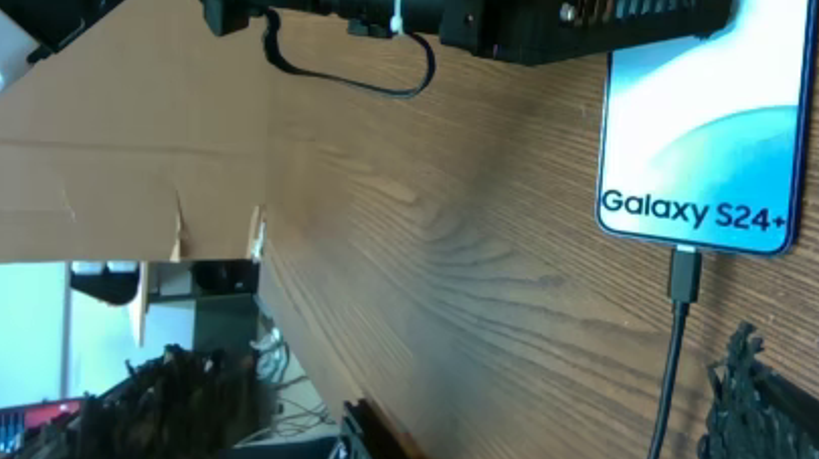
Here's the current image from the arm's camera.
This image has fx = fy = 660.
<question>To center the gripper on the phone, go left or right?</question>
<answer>right</answer>
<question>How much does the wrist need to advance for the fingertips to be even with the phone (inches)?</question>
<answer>7.1 inches</answer>
